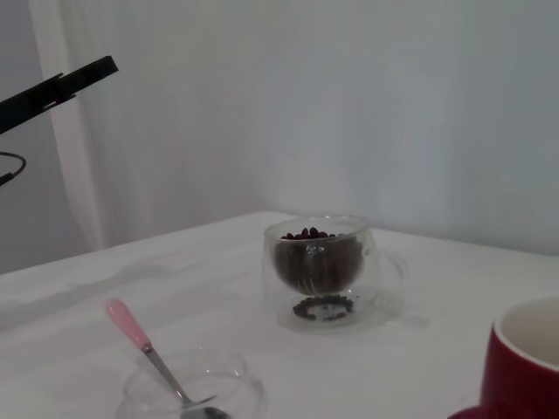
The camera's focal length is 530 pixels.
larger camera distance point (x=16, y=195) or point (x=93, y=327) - point (x=16, y=195)
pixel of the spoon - (x=131, y=328)
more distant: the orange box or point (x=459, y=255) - not in frame
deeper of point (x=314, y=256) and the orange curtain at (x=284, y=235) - no orange curtain in view
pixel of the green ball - no green ball in this image
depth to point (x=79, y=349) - 46.9 centimeters
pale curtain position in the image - (x=349, y=104)
